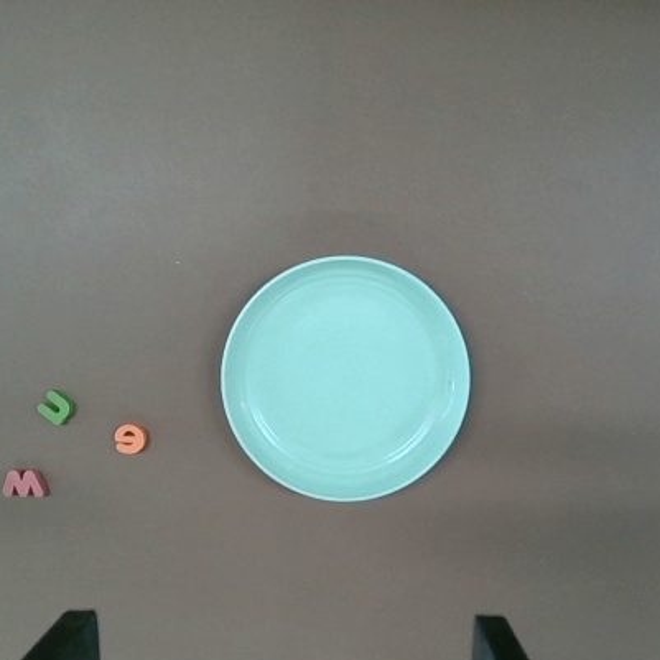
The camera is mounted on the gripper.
Estimate the left/right move needed to align the gripper with the mint green plate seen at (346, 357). Tell me briefly. -> Should be 2.5 centimeters right.
If I want the jaws centered on the mint green plate vertically in the wrist view, how far up or down do I go? Tell me briefly. -> Nudge it 5.0 centimeters up.
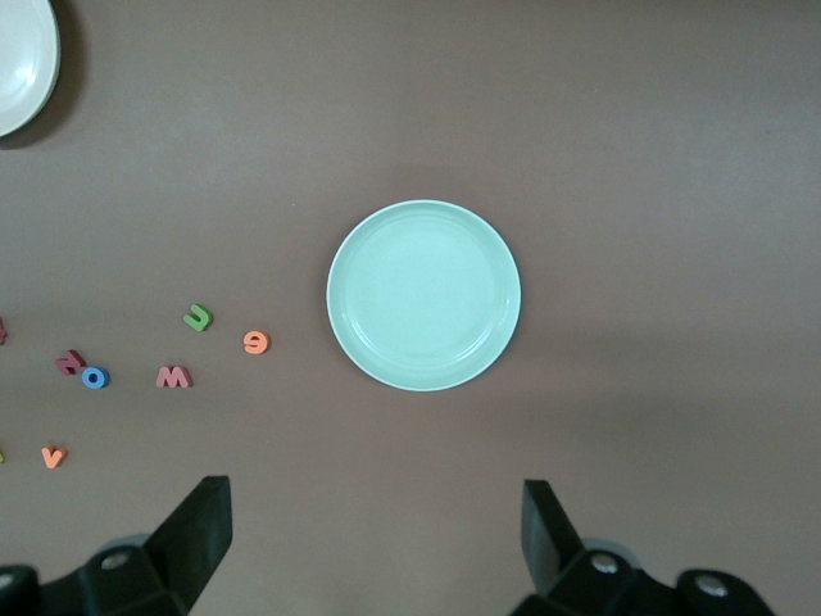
Estimate the left/right move needed to align the gripper with the mint green plate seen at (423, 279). Tell me briefly. -> Should be 2.5 centimeters right.
If I want the jaws centered on the mint green plate vertically in the wrist view, how far up or down do I go? Tell me briefly. -> Nudge it 5.0 centimeters up.
